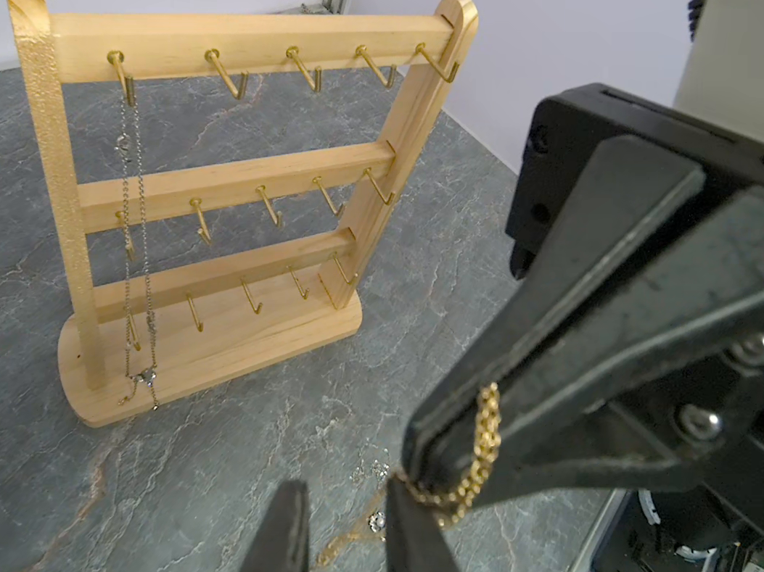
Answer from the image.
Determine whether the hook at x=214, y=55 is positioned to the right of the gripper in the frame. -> no
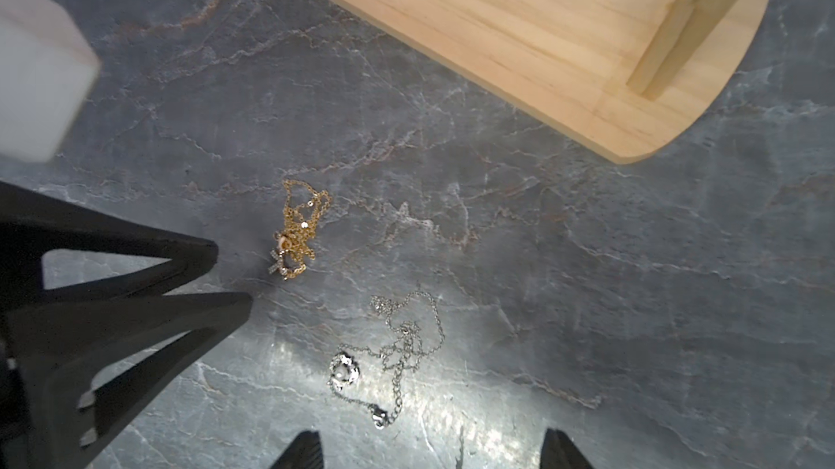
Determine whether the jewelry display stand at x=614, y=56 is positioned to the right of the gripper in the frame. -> yes
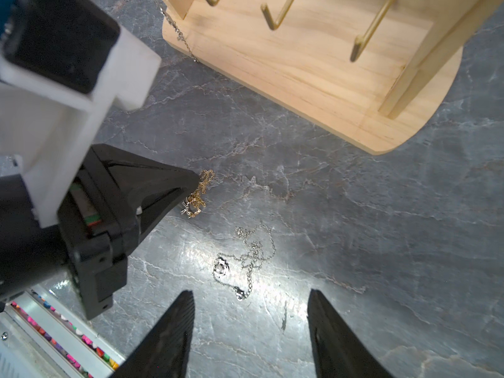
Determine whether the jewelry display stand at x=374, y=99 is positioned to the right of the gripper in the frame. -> yes
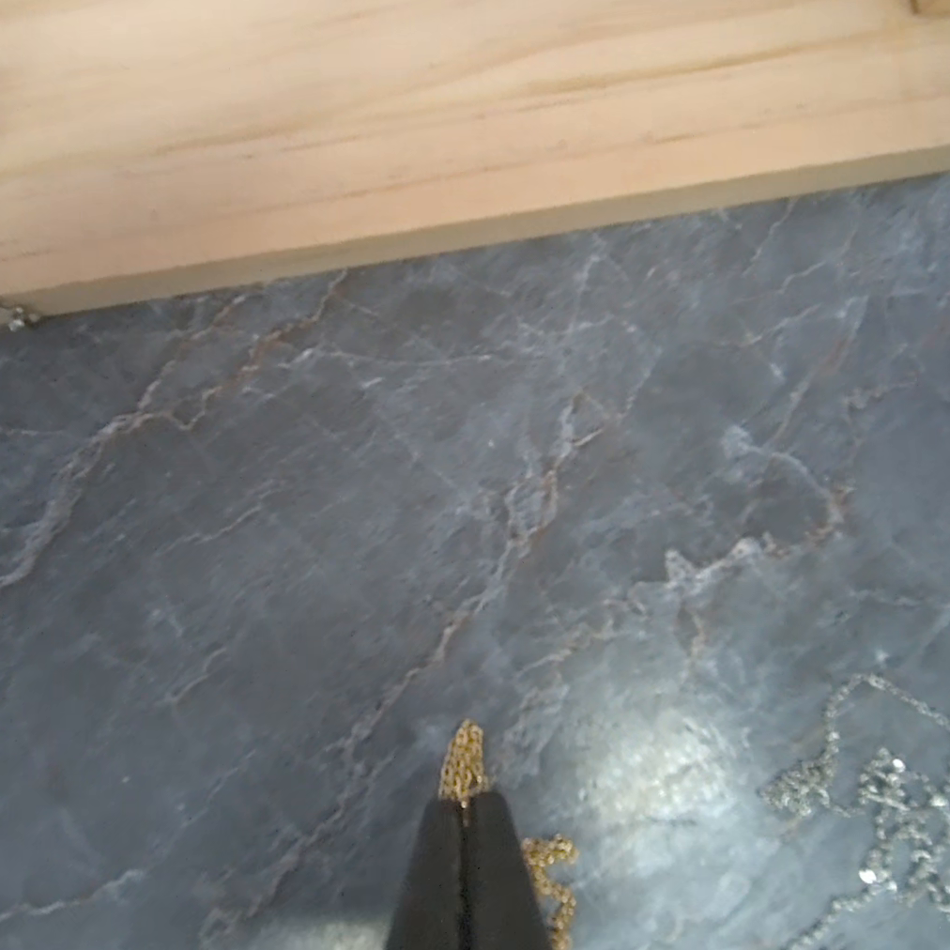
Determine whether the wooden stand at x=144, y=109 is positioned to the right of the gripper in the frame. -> no
